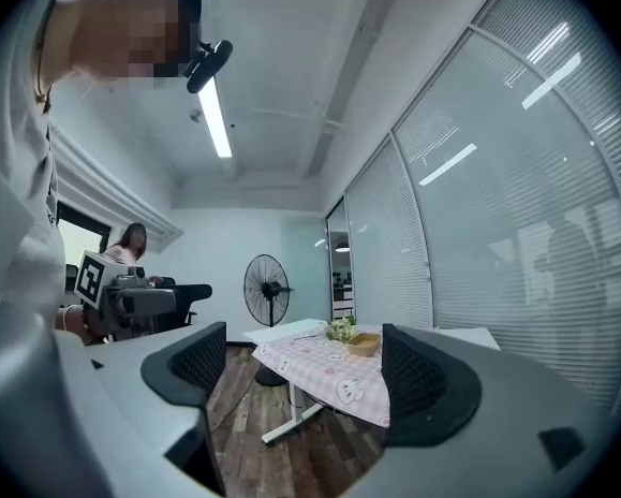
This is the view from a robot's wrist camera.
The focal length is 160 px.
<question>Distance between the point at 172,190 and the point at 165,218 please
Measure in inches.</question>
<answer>Somewhere around 44.8 inches.</answer>
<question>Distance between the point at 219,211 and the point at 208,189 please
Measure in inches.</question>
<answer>Somewhere around 24.7 inches.</answer>
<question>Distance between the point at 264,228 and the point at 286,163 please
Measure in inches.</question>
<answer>Somewhere around 58.1 inches.</answer>
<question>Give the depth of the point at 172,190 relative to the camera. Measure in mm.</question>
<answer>It's about 2570 millimetres away.</answer>
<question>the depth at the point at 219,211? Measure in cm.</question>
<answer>Close to 278.9 centimetres.</answer>
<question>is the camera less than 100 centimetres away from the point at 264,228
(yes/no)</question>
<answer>no</answer>
